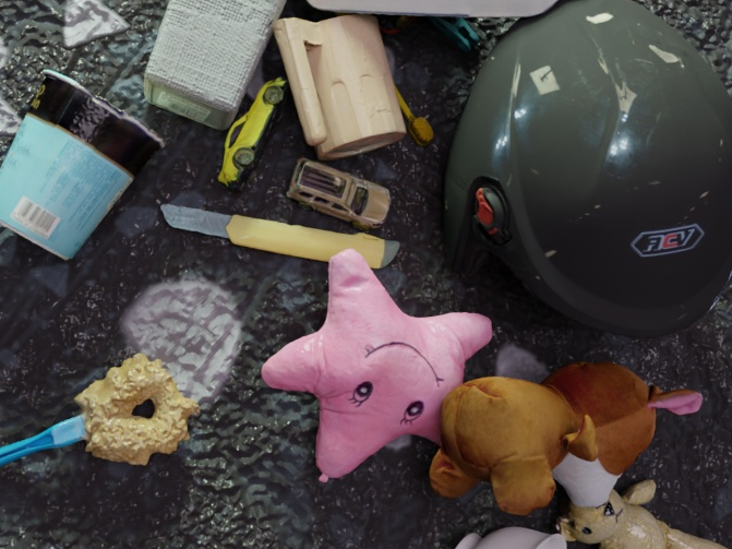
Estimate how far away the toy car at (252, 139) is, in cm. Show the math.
Endpoints: (277, 77), (228, 187)
Actual span ≈ 10.2 cm
Apparent span = √((277 - 228)² + (187 - 77)²) = 120 px
Focal length ≈ 1000 px
Distance = focal length × actual span / apparent span = 1000 × 10.2 / 120 = 85.0 cm
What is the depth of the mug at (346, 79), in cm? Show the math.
Endpoints: (325, 19), (364, 152)
Actual span ≈ 11.6 cm
Apparent span = √((364 - 325)² + (152 - 19)²) = 139 px
Distance = focal length × actual span / apparent span = 1000 × 11.6 / 139 = 83.5 cm
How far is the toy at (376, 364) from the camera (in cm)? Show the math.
Endpoints: (261, 373), (491, 325)
Actual span ≈ 19.1 cm
Apparent span = √((491 - 261)² + (373 - 325)²) = 235 px
Distance = focal length × actual span / apparent span = 1000 × 19.1 / 235 = 81.3 cm
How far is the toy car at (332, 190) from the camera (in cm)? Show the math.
Endpoints: (291, 178), (388, 213)
Actual span ≈ 8.8 cm
Apparent span = √((388 - 291)² + (213 - 178)²) = 103 px
Distance = focal length × actual span / apparent span = 1000 × 8.8 / 103 = 85.4 cm
